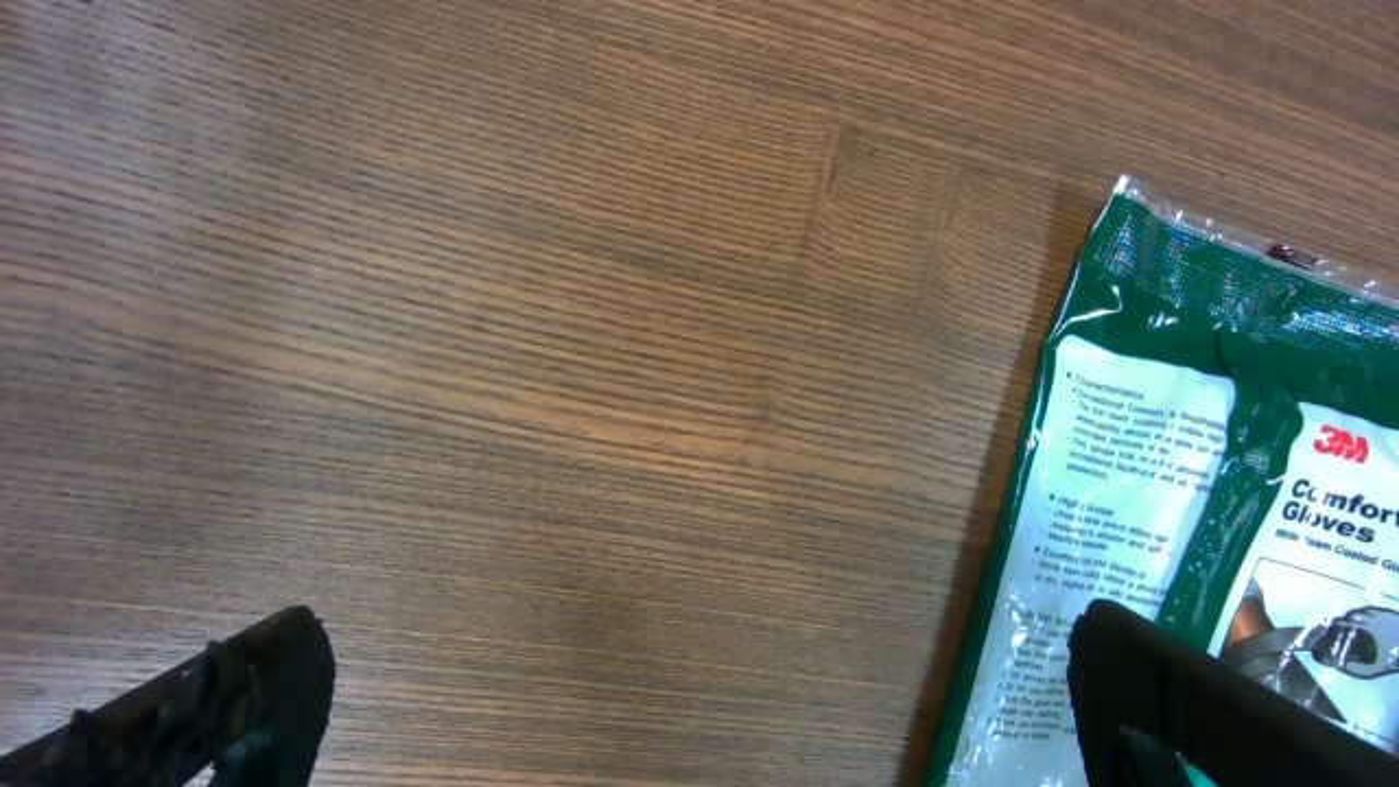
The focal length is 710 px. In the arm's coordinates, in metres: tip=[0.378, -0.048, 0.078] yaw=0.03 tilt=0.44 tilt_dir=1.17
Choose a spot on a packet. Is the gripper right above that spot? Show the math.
Packet: pixel (1220, 346)
Spot straight below the gripper: (630, 506)
Offset right in the image ≈ 0.170 m
Offset up in the image ≈ 0.043 m
Image right, in the arm's axes = (cos(yaw), sin(yaw)) = (cos(0.03), sin(0.03)) = (1.000, 0.030)
Image up, in the arm's axes = (-sin(yaw), cos(yaw)) = (-0.030, 1.000)
Move = offset right * image right + offset up * image up = 0.170 * (1.000, 0.030) + 0.043 * (-0.030, 1.000) = (0.169, 0.048) m
Goal = tip + move = (0.378, -0.048) + (0.169, 0.048) = (0.547, 0.000) m
Distance to move = sqrt(0.169^2 + 0.048^2) = 0.176 m
Lined up (within 0.02 m)? 0.176 >= 0.02, so no
